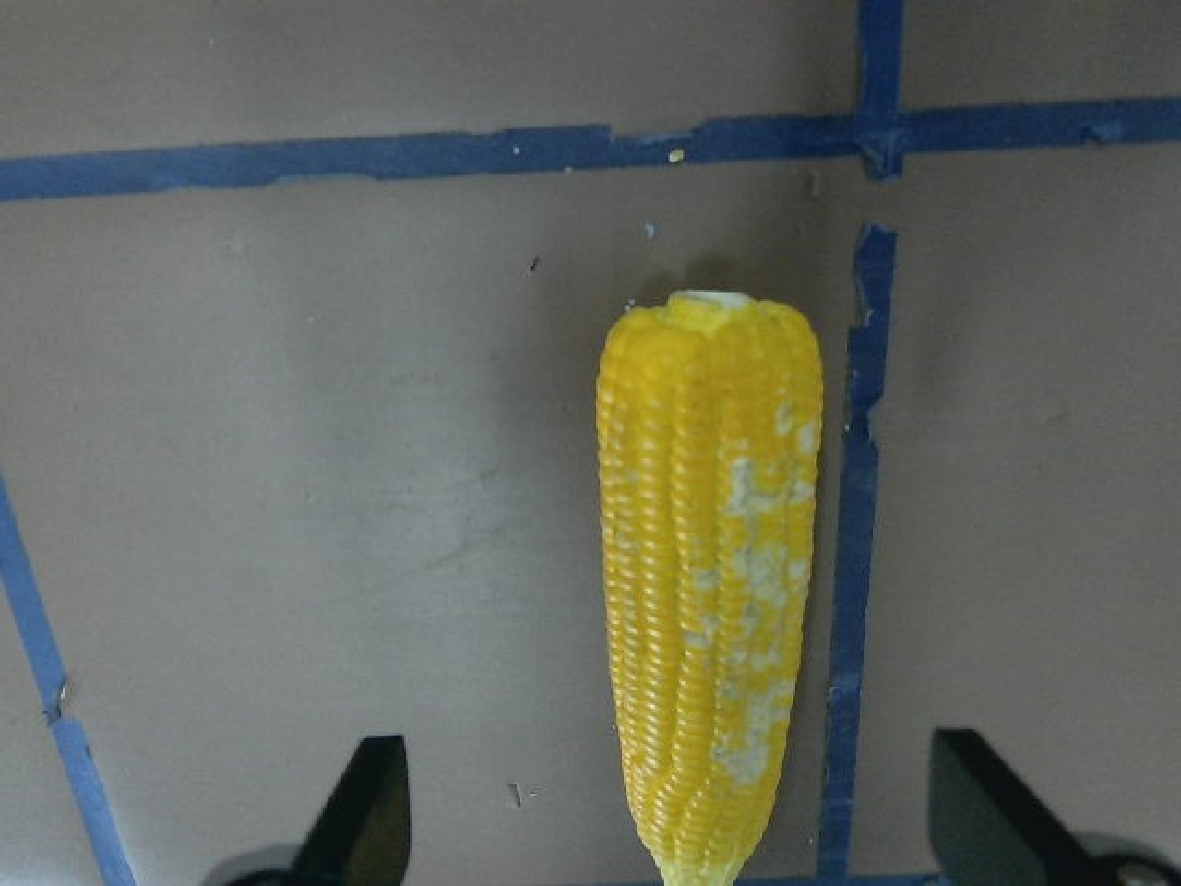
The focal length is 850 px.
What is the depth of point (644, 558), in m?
0.200
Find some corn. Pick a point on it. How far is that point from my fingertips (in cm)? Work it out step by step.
Where the fingertips would meet: pixel (661, 752), depth ≈ 16.0 cm
Corn: pixel (707, 419), depth ≈ 18.1 cm
Forward = object depth − fingertip depth = 18.1 − 16.0 = 2.1 cm
Right of the fingertips ≈ 1.1 cm
Down from the fingertips ≈ -6.3 cm
Distance = √(forward² + right² + down²) = √(2.1² + 1.1² + (-6.3)²) = 6.7 cm
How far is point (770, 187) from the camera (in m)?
0.194
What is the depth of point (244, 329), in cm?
20.9
